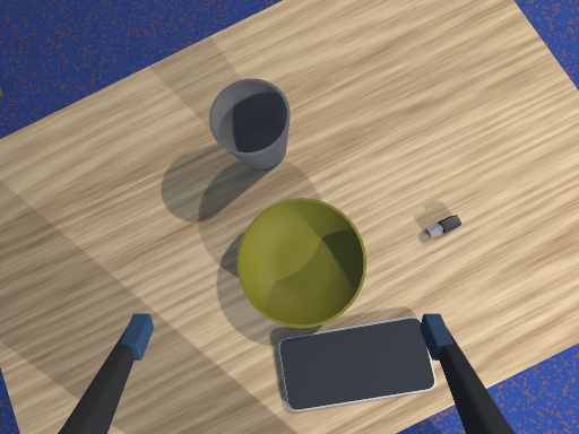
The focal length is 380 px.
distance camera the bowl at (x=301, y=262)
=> 42.0 cm
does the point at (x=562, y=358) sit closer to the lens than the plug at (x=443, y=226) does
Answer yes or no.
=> no
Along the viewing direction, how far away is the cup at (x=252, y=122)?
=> 43.9 cm
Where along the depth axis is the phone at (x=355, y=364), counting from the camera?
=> 39.2 cm
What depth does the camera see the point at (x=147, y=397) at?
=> 41.2 cm
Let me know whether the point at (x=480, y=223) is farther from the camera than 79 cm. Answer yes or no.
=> no
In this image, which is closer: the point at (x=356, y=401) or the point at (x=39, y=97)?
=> the point at (x=356, y=401)
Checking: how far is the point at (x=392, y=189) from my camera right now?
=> 42.9 cm
